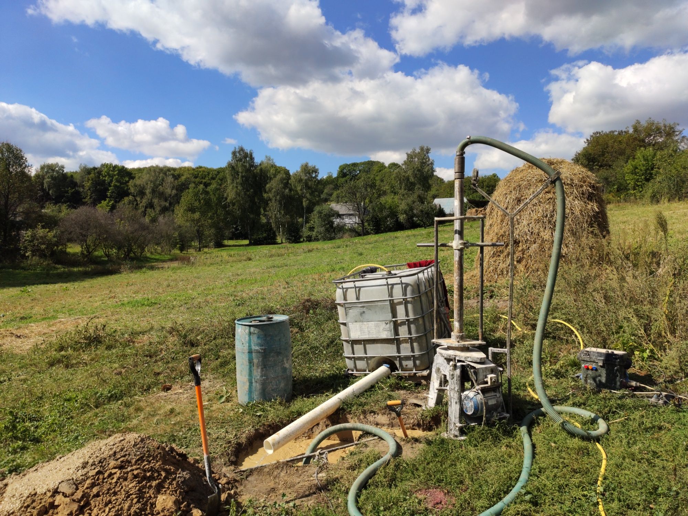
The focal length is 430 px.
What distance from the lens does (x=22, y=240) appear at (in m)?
28.5

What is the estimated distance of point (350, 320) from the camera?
235 inches

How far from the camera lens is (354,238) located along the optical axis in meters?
40.1

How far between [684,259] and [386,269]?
451 cm

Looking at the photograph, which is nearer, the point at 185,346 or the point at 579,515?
the point at 579,515

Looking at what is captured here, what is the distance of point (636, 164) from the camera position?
4100 cm

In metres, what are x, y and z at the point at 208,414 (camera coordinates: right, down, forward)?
(-1.67, 1.94, 5.33)

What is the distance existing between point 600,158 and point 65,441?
61.2 meters

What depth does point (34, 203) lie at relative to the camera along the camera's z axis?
3045cm

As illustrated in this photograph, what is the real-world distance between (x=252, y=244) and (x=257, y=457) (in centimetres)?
5348

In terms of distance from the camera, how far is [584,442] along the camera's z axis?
371 cm

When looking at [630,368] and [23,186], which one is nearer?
[630,368]

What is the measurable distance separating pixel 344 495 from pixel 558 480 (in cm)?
166

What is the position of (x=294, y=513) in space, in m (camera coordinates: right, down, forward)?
(-0.39, 2.00, 3.36)

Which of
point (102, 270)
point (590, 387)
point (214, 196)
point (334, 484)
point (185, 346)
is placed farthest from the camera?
point (214, 196)

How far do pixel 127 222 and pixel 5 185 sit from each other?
778 centimetres

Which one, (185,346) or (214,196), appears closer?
(185,346)

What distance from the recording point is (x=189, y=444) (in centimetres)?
456

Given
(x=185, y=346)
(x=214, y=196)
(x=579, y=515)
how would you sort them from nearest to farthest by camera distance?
(x=579, y=515) < (x=185, y=346) < (x=214, y=196)

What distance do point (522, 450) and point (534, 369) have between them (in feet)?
2.72

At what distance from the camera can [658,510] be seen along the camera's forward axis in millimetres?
2801

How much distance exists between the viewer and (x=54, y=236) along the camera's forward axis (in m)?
29.0

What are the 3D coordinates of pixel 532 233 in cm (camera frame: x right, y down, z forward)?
(445, -59, 1016)
